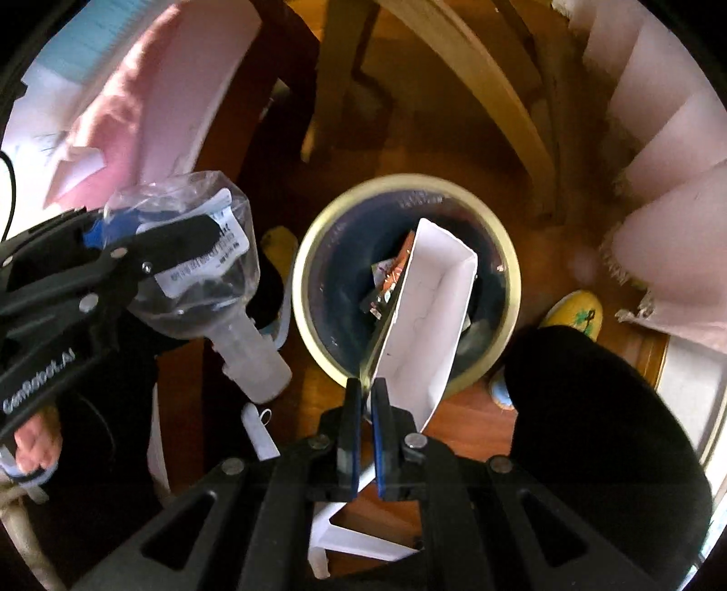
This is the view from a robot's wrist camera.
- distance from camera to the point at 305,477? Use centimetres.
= 6.2
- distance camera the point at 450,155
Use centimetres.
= 48.2
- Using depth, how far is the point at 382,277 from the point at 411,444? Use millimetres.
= 391
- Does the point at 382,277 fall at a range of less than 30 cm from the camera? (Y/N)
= N.
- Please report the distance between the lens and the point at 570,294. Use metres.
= 0.401
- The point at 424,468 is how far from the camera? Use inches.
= 2.6
